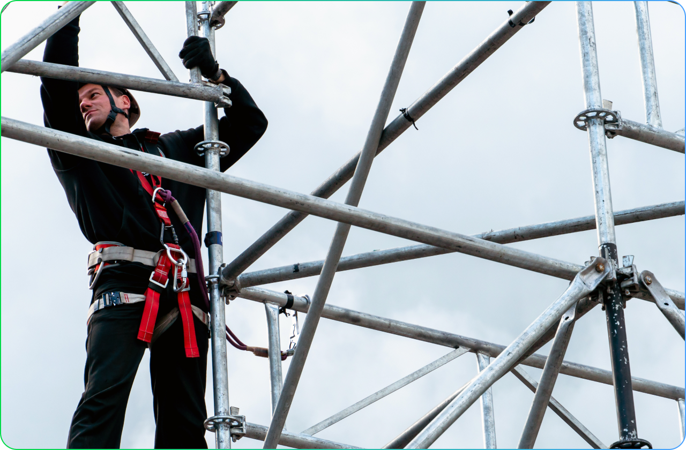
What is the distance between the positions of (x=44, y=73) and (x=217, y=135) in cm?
251

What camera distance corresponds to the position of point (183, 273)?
12102 millimetres

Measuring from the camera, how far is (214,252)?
13195mm

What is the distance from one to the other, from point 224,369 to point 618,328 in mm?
2837

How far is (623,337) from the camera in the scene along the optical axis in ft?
34.9

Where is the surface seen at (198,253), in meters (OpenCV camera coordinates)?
(-0.92, 0.18, 12.56)

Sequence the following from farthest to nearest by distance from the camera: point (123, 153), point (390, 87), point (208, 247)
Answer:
point (208, 247) → point (390, 87) → point (123, 153)

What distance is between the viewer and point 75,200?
12.3 meters

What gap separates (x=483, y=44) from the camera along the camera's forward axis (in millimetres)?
11812

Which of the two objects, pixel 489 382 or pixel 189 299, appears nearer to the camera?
pixel 489 382

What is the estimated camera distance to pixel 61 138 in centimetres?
912

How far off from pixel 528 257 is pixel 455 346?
18.4 ft

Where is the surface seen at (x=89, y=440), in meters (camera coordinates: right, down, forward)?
(-1.40, 1.19, 10.87)

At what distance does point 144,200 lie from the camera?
12.5 metres

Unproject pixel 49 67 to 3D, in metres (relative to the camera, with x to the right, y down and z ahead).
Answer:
(-1.69, -0.91, 11.37)

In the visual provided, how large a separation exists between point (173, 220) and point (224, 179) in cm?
331

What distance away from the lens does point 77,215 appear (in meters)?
12.5

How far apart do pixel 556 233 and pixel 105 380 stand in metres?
3.84

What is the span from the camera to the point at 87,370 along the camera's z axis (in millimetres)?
11555

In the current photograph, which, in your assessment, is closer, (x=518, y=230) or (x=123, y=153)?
(x=123, y=153)

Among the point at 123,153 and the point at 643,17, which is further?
the point at 643,17

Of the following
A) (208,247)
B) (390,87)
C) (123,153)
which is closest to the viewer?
(123,153)

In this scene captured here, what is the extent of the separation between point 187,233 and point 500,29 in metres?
2.56
